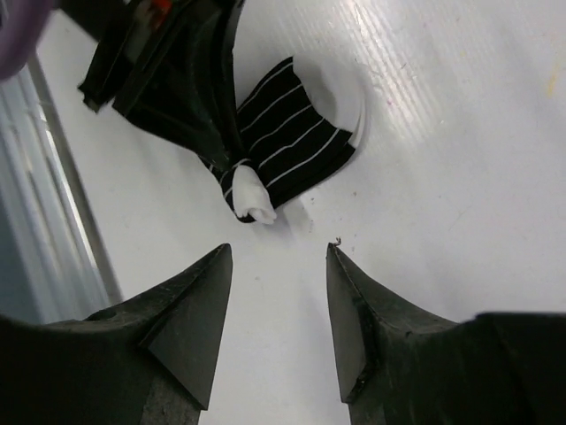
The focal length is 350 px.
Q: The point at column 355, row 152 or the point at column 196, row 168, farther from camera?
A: The point at column 196, row 168.
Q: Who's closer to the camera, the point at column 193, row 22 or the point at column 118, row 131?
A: The point at column 193, row 22.
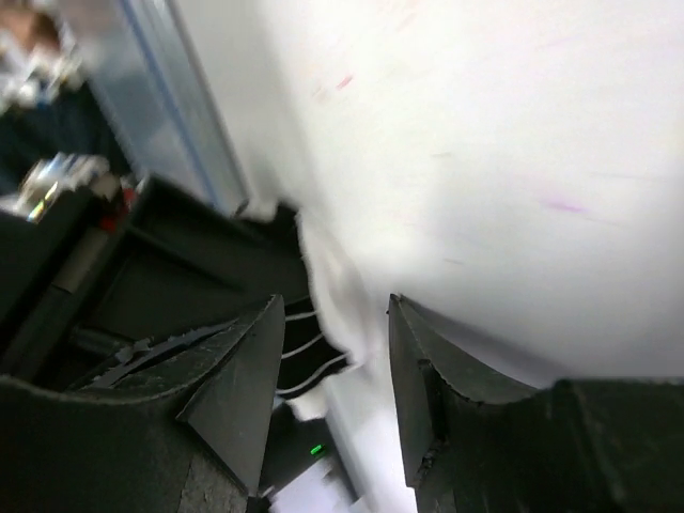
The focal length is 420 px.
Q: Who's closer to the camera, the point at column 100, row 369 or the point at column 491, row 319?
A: The point at column 491, row 319.
